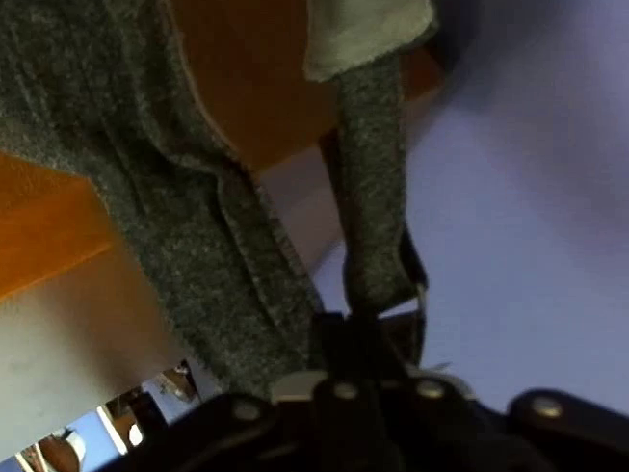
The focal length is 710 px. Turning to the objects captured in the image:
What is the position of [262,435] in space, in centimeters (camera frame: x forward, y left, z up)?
(11.3, 0.8, -3.3)

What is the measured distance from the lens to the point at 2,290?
0.251 meters

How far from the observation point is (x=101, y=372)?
0.469m

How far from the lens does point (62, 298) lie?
28.5 centimetres

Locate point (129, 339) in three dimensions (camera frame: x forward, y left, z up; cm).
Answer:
(42.4, 11.4, -6.4)

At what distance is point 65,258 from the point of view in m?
0.261

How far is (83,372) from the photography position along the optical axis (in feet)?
1.425

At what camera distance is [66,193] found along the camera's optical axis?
270 millimetres

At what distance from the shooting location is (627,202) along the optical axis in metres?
0.268

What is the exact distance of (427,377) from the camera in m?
0.133

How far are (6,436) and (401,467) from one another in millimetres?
473

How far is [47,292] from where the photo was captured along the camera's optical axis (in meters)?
0.268

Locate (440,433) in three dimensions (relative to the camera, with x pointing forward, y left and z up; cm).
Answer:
(11.2, -1.9, -3.1)
